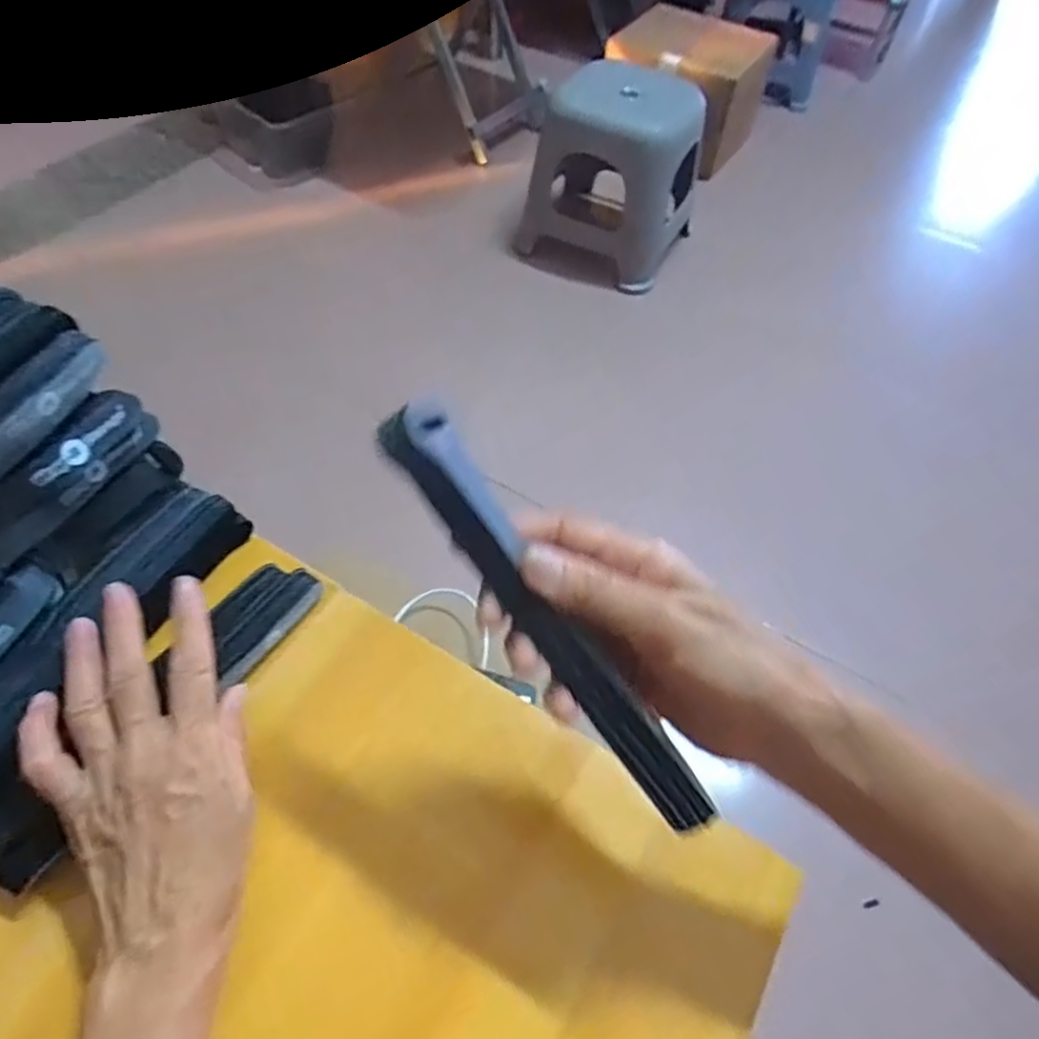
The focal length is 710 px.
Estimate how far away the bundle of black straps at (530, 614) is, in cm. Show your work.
Opposite edges: (397, 409), (701, 827)
Physical span ~ 20.3 cm
Span in pixels = sqrt((701 - 397)**2 + (827 - 409)**2) = 517 px
Depth = focal length * physical span / span in pixels = 710 * 20.3 / 517 = 27.9 cm
